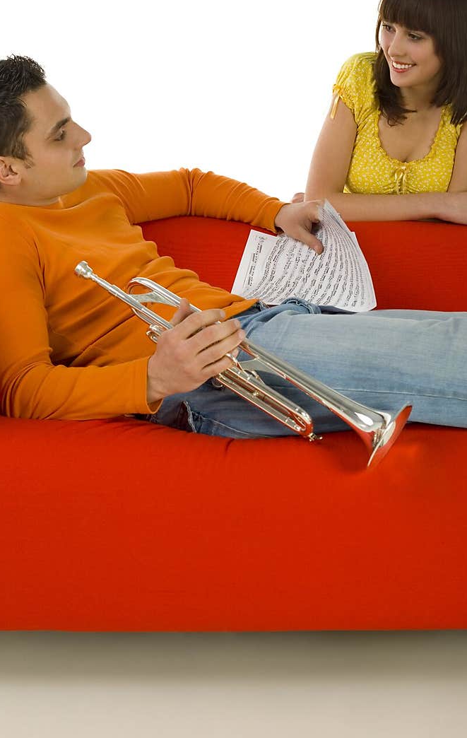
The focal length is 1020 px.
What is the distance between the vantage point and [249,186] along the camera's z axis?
95.6 inches

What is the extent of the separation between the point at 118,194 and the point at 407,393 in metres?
0.86

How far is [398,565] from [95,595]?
491mm

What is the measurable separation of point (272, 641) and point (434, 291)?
93 cm

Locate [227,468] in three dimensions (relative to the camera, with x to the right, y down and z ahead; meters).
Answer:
(-0.01, 0.16, 1.61)

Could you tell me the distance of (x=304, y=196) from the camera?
261cm

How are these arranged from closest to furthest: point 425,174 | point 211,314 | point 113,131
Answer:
point 211,314 < point 425,174 < point 113,131

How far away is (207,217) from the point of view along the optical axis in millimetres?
2423

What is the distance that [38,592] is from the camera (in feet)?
5.47

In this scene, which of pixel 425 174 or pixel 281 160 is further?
pixel 281 160

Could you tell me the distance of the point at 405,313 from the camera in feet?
6.55

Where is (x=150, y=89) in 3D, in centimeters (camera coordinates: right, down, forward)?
(-38, -128, 464)

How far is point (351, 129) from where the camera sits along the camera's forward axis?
8.44 feet

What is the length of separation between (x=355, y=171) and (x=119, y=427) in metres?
1.20

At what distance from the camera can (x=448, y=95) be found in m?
2.51

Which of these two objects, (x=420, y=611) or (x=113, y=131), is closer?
(x=420, y=611)

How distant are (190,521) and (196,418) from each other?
249mm

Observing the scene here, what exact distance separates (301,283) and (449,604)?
31.6 inches

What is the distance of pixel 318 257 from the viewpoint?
7.50 feet

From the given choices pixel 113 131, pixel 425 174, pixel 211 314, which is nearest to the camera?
pixel 211 314

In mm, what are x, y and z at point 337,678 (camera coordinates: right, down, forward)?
(176, 524, 1754)

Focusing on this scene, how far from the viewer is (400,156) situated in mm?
2588

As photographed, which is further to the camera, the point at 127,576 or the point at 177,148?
the point at 177,148
